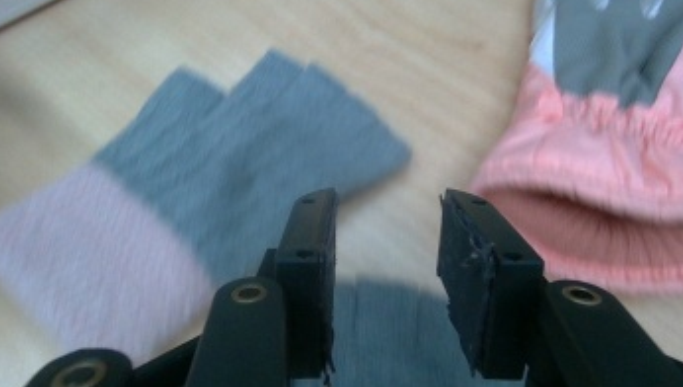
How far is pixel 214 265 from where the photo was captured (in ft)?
0.515

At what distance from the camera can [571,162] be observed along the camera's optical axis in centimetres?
14.6

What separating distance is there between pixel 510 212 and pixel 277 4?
17.8 centimetres

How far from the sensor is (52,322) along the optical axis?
13.8 cm

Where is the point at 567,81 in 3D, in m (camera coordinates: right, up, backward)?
(0.098, 0.048, -0.185)

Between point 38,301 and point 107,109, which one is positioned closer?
point 38,301

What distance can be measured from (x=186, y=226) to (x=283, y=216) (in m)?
0.037

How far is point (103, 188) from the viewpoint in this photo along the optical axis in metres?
0.173

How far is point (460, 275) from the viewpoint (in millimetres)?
86

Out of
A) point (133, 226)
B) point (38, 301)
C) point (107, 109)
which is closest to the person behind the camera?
point (38, 301)

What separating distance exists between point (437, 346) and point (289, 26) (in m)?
0.186

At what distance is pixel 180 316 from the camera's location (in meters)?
0.148

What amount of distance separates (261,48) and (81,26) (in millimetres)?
99

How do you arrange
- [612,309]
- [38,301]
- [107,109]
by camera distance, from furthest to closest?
[107,109] → [38,301] → [612,309]

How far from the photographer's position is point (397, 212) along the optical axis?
0.187 metres

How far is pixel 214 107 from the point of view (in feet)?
0.663

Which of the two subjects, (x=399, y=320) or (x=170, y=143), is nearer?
(x=399, y=320)

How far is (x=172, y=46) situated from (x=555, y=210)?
0.669 ft

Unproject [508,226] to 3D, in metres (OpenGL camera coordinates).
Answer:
(0.033, -0.007, -0.085)

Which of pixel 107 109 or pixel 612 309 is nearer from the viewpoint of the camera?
pixel 612 309

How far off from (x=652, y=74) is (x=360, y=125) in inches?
4.89

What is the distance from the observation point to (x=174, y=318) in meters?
0.147

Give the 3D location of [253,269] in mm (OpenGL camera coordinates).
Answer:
(-33, -29, -161)
